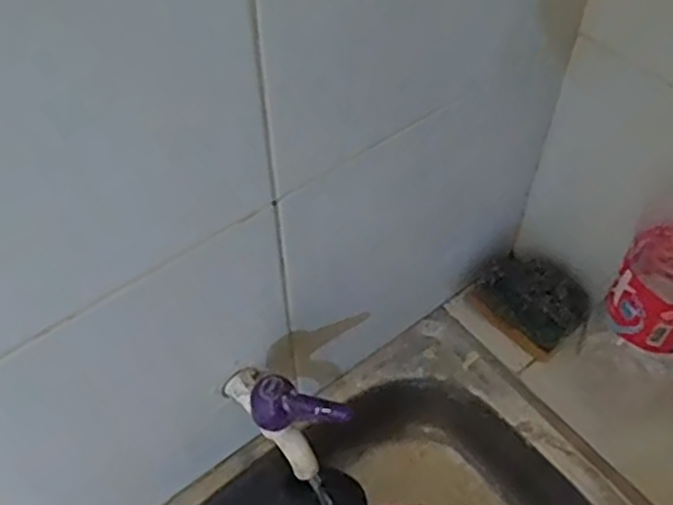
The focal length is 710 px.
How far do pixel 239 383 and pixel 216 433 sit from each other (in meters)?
0.126

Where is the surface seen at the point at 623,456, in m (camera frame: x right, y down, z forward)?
(0.277, 0.197, 0.681)

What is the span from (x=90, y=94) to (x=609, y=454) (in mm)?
574

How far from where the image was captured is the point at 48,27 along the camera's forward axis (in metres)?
0.508

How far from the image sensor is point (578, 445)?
668 mm

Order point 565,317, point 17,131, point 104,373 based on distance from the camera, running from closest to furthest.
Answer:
point 17,131 → point 104,373 → point 565,317

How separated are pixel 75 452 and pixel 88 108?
310 millimetres

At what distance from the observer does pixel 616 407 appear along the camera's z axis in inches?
27.15

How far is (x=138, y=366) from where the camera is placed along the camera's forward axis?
2.143 ft

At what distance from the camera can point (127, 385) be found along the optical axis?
653 millimetres

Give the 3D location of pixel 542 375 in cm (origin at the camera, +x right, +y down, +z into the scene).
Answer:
(20.9, 12.5, 71.4)

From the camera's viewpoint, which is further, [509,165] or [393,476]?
[393,476]

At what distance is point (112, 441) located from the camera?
65.3 centimetres

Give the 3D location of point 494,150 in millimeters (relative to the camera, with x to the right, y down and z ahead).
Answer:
(148, -95, 660)

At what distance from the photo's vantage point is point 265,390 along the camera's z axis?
51.5 cm

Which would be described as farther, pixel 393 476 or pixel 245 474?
pixel 393 476

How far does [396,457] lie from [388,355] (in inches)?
5.09

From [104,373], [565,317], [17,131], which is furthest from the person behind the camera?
[565,317]

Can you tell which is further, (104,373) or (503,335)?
(503,335)

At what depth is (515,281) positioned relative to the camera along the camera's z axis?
0.735 meters

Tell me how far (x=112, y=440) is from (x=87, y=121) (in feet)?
0.968

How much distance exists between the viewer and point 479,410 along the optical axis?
724mm

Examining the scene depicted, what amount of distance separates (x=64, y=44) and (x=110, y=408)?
32.5 cm
